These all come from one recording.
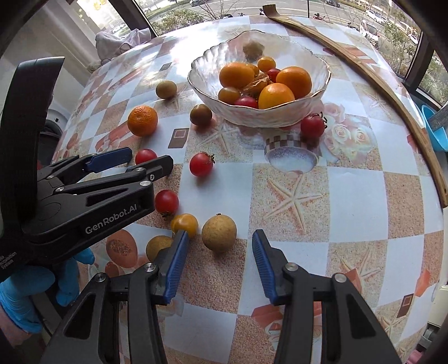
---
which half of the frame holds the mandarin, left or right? left
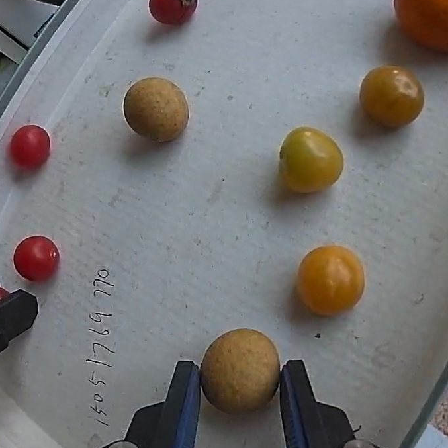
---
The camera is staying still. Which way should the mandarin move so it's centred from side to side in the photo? left
